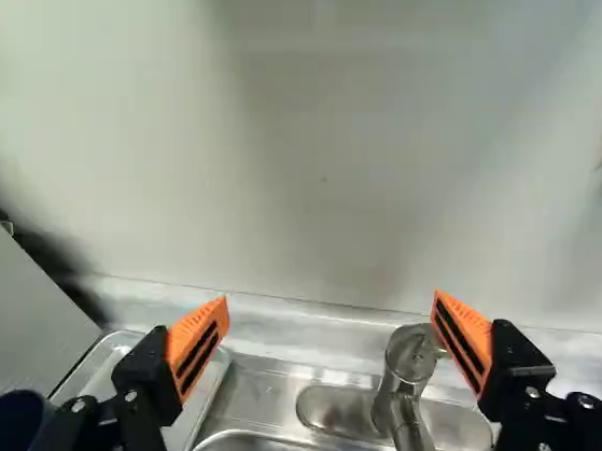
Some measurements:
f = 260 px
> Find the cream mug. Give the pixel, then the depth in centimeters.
I don't see the cream mug anywhere in the frame.
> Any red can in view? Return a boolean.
False
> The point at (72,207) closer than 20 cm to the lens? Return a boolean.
False
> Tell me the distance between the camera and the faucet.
23.2 cm.
